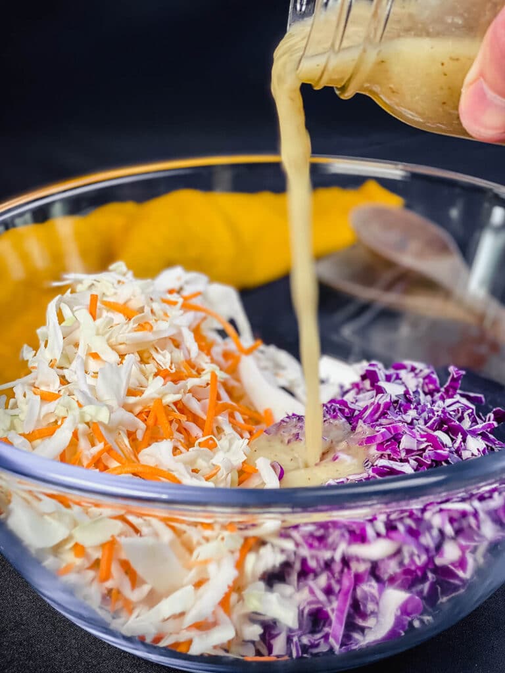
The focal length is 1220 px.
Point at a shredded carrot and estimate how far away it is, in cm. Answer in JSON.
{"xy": [223, 325], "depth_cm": 50.2}
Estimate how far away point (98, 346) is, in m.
0.440
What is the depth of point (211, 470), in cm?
40.5
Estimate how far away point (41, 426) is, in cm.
42.0
